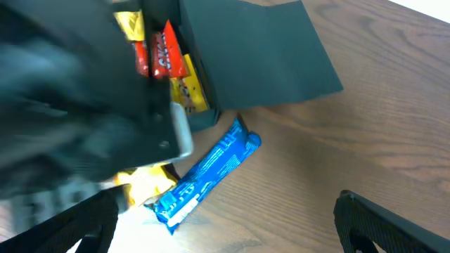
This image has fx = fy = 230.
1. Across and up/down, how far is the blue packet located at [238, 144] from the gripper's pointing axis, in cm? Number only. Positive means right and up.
[2.0, -8.6]
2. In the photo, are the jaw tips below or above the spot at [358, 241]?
above
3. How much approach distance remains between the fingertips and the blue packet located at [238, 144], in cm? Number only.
20.8
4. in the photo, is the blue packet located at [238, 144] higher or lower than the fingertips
higher
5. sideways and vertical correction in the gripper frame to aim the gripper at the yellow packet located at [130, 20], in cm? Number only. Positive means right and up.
[-12.9, 7.4]
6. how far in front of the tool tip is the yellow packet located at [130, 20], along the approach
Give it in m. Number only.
0.271
